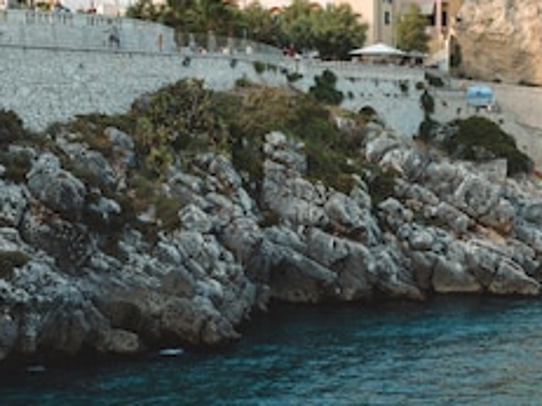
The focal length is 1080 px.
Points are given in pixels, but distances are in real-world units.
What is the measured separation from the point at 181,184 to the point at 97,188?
4319 millimetres

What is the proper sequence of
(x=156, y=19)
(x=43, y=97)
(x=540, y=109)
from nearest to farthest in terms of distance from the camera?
(x=43, y=97) < (x=156, y=19) < (x=540, y=109)

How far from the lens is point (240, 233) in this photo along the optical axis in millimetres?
41979

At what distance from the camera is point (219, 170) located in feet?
146

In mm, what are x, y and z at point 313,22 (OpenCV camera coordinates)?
(2973, -12735, 77108)

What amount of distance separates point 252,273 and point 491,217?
45.4 ft

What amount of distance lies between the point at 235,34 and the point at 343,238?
25.8 metres

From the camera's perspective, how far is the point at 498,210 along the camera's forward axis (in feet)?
166

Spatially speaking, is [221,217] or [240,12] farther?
[240,12]

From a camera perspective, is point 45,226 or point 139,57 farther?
point 139,57

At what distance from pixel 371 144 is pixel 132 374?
2403 cm

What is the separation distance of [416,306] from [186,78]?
15.8 m

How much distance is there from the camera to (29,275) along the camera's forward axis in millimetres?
34211

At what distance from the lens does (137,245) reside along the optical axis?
125 ft

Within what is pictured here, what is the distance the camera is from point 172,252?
3847 cm

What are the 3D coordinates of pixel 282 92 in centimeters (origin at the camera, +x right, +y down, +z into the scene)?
(58, -554, 5477)

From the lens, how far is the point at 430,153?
6477 centimetres

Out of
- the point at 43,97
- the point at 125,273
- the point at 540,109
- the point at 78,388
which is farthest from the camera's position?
the point at 540,109

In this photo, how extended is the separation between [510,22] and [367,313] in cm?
4329

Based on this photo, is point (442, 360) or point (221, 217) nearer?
point (442, 360)

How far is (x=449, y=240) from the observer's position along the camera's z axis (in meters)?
48.6

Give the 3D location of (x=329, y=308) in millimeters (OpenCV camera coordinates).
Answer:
(2402, 4336, 44133)

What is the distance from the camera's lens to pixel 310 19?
77493 millimetres
